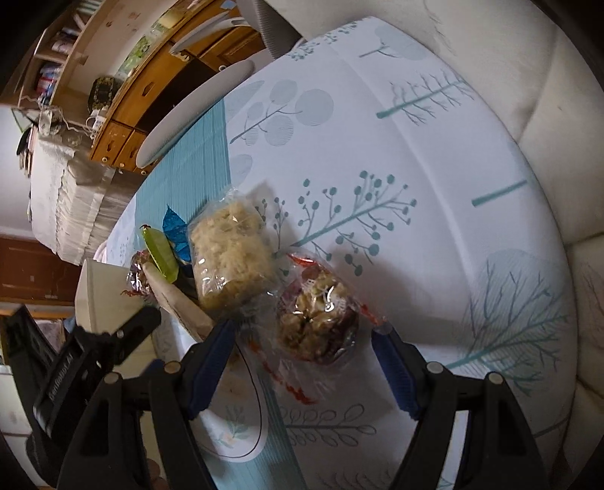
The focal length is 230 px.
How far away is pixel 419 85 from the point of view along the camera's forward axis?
0.12m

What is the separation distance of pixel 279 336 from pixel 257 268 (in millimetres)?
44

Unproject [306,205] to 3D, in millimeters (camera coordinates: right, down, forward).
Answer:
(2, -37, 154)

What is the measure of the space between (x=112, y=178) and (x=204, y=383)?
160.2 centimetres

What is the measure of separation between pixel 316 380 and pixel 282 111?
8.54 inches

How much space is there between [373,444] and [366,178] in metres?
0.18

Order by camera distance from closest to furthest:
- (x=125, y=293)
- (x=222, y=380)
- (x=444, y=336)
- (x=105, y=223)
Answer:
(x=444, y=336)
(x=222, y=380)
(x=125, y=293)
(x=105, y=223)

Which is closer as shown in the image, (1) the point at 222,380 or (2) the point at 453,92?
(2) the point at 453,92

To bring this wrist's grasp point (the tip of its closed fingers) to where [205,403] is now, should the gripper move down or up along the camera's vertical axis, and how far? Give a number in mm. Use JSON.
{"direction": "down", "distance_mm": 18}

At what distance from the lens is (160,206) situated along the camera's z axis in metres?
0.26

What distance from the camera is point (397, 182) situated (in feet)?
0.41

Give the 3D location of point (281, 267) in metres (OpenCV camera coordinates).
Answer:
(-0.015, 0.005, 0.160)

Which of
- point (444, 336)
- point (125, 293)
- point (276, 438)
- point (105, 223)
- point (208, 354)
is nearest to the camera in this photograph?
point (208, 354)

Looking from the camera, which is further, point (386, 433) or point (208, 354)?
point (386, 433)

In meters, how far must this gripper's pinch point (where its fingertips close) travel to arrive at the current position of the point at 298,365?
0.04

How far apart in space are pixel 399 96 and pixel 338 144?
0.202 feet

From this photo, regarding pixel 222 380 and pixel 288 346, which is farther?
pixel 222 380

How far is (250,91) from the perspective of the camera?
197 mm

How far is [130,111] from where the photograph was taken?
68.7cm

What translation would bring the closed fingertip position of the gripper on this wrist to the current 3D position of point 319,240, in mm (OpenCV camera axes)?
(9, -49, 19)

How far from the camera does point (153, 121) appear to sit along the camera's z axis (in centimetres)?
90.7

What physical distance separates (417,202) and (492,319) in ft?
0.27

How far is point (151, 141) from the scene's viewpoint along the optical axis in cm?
25.9

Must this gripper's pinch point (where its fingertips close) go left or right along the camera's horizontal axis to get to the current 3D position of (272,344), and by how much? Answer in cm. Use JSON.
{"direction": "left", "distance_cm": 2.3}

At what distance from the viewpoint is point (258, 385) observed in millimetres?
162

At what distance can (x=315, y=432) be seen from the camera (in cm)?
13.6

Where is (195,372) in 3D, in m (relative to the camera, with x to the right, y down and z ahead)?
(-0.041, 0.042, 0.073)
